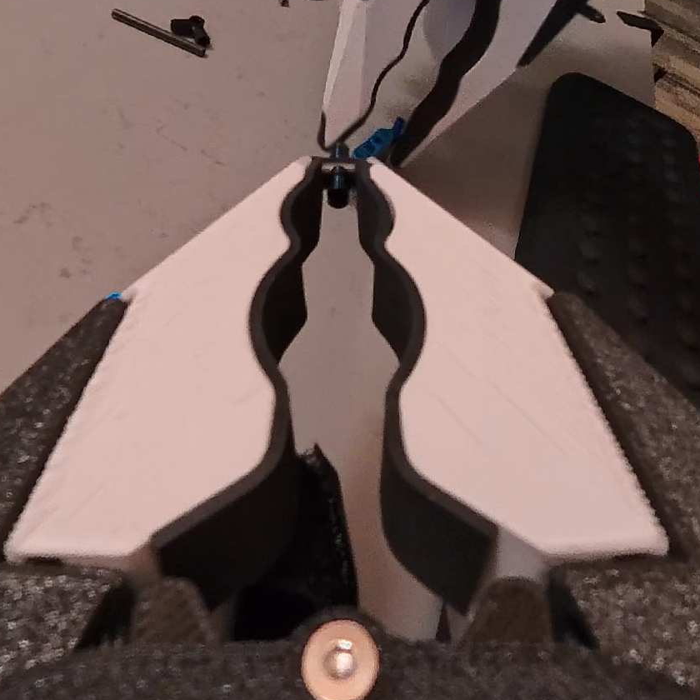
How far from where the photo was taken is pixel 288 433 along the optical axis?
7.8cm

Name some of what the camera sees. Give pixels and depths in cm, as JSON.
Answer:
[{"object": "small black pin", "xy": [337, 190], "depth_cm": 13.9}]

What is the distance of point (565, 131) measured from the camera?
0.36 m

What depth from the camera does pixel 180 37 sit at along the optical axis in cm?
30.0

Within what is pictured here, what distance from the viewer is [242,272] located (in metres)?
0.10

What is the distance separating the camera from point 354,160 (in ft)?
0.45
